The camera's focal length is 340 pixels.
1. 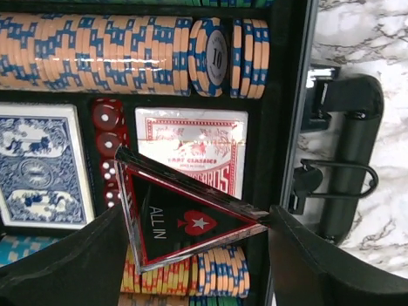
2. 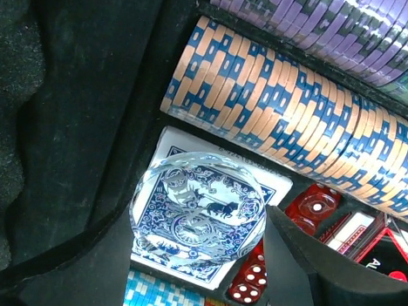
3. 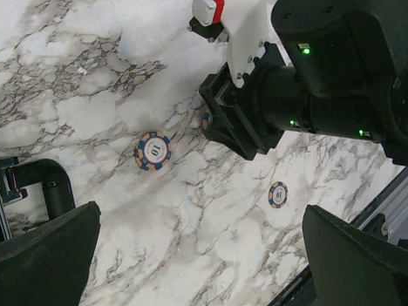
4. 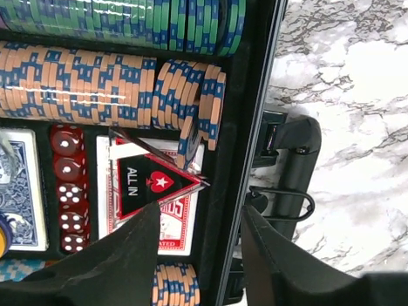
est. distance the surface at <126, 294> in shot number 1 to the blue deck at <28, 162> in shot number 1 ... 119 mm
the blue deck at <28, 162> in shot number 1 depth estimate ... 221 mm
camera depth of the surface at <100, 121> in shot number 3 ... 343 mm
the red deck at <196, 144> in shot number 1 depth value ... 207 mm
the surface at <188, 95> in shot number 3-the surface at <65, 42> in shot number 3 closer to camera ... The surface at <65, 42> in shot number 3
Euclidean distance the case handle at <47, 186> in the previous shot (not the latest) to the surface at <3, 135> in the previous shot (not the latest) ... 56 mm
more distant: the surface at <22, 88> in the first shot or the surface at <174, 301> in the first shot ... The surface at <174, 301> in the first shot
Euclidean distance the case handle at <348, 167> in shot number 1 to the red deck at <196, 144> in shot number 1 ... 96 mm
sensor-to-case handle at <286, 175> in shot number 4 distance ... 235 mm
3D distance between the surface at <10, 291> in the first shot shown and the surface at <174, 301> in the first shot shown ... 210 mm
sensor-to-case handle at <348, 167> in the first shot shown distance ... 211 mm
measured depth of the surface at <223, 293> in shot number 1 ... 237 mm
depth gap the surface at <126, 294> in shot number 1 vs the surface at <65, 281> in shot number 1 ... 172 mm
